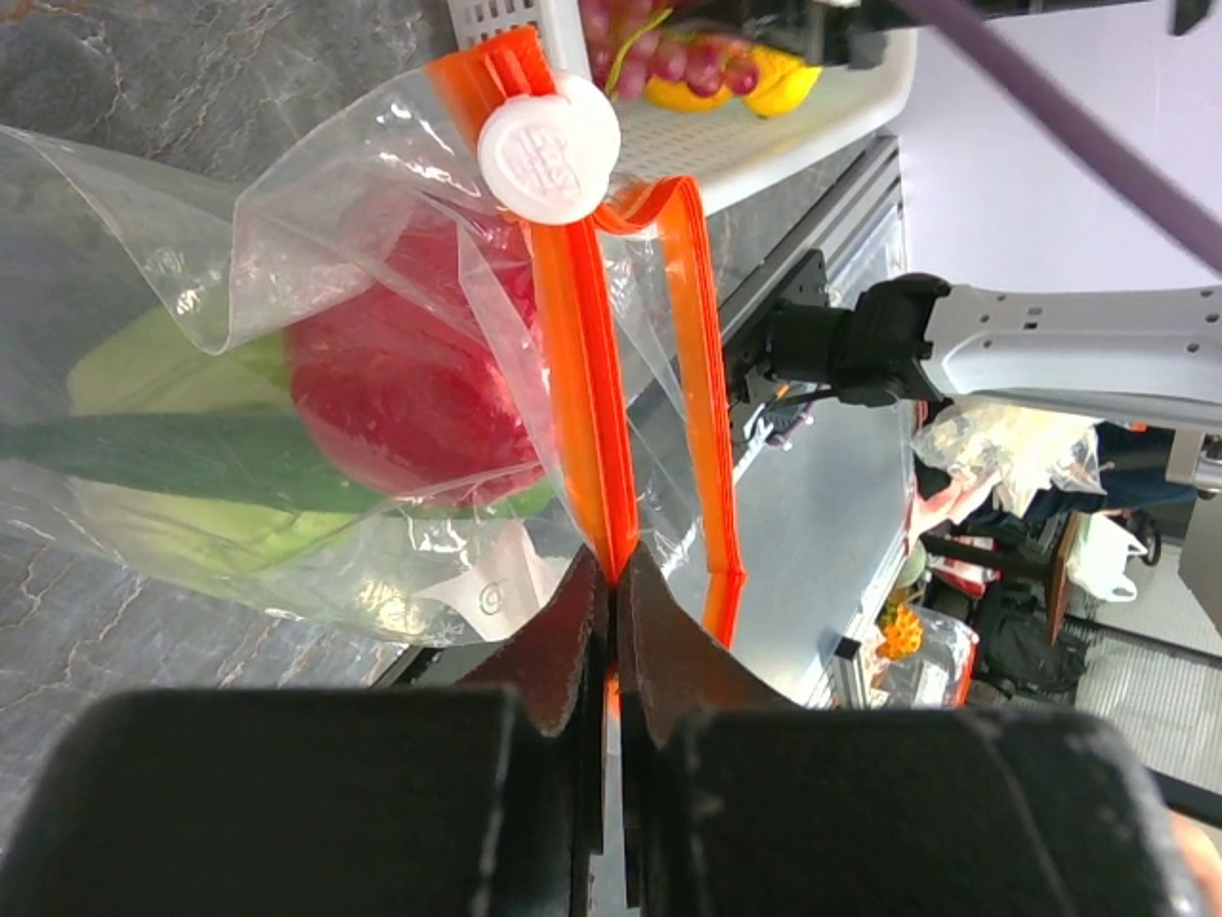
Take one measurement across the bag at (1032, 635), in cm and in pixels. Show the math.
Real span ≈ 41.0 cm
Edge pixels: (1023, 687), (1038, 602)
Apparent span = √((1038 - 1023)² + (687 - 602)²) = 86 px
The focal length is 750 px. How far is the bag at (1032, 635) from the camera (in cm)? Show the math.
Depth = focal length · real span / apparent span = 750 · 41.0 / 86 = 357.6 cm
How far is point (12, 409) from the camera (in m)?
0.244
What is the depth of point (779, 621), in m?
0.769
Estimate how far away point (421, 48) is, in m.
0.330
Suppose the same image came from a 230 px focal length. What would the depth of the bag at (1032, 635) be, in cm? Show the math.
Depth = focal length · real span / apparent span = 230 · 41.0 / 86 = 109.7 cm
